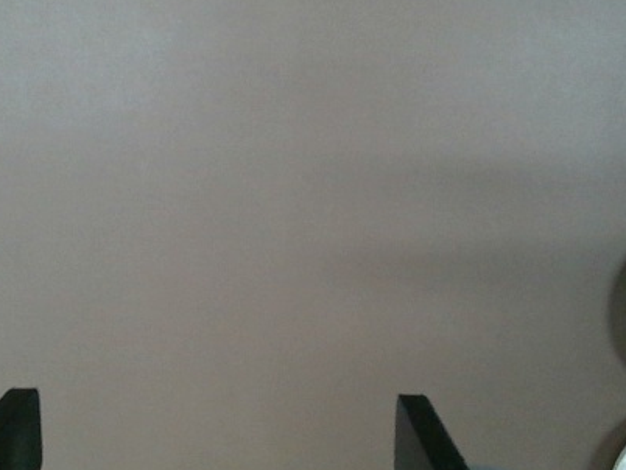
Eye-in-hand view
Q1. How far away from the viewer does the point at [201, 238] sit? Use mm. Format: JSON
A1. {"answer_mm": 602}

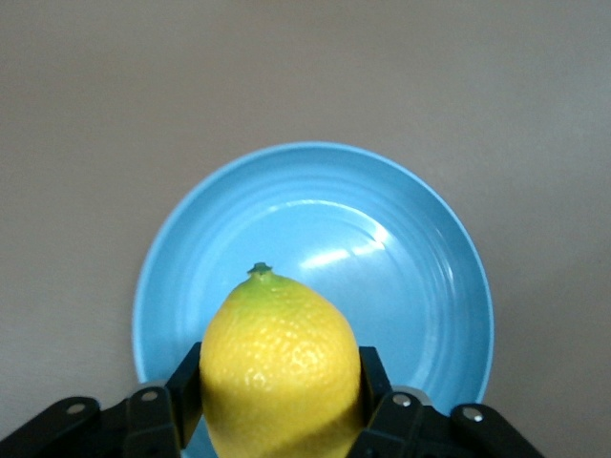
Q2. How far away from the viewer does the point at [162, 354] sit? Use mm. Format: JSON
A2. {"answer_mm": 188}

